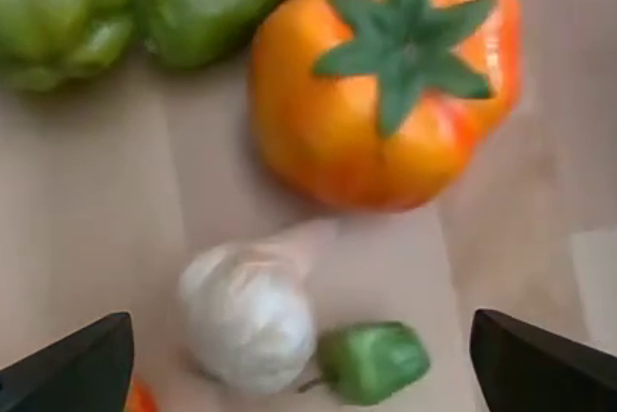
Would a robot that believes the orange tomato located at 386,89 is further right than the white garlic in this view be mistaken?
No.
Which side of the orange tomato located at 386,89, left or right as the camera sees it, would you poke so that it slides closer to the green pepper located at 96,23?
Right.
Seen from the camera, which direction should I sweep my arm to get from the green pepper located at 96,23 over to the white garlic: right or left?
Right.
Suppose the image is a map with north at the bottom. Is the orange tomato located at 386,89 north of the white garlic?
No.
